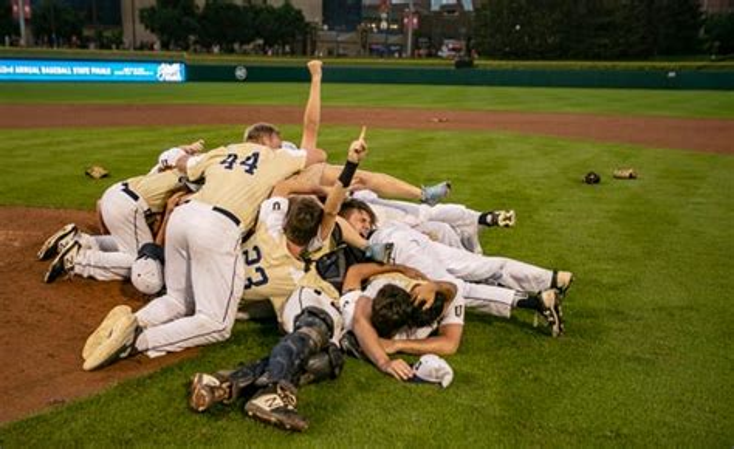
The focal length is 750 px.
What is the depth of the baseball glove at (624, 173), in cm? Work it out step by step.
Endpoints: (612, 174), (637, 174)
True size ≈ 41.5 cm
Size in pixels = 637 - 612 = 25 px
Distance from the camera = focal length · true size / size in pixels = 750 · 41.5 / 25 = 1245.0 cm
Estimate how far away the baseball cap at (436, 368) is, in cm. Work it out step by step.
Endpoints: (414, 364), (454, 376)
True size ≈ 26.3 cm
Size in pixels = √((454 - 414)² + (376 - 364)²) = 42 px
Distance from the camera = focal length · true size / size in pixels = 750 · 26.3 / 42 = 469.6 cm
